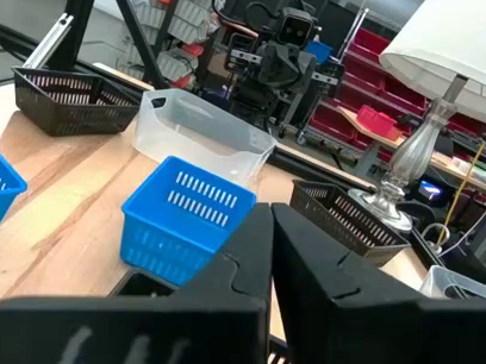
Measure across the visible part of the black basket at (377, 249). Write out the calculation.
Actual size ≈ 16.4 cm
Edge pixels: (293, 181), (393, 255)
Size in pixels = √((393 − 293)² + (255 − 181)²) = 124 px
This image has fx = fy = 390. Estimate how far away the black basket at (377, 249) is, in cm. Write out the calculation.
Depth = focal length × actual size / size in pixels = 390 × 16.4 / 124 = 51.6 cm
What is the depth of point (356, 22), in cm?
436.4
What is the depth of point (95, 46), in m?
4.507
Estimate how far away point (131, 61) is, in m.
2.813
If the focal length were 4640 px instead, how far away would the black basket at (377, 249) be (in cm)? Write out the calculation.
Depth = focal length × actual size / size in pixels = 4640 × 16.4 / 124 = 613.7 cm
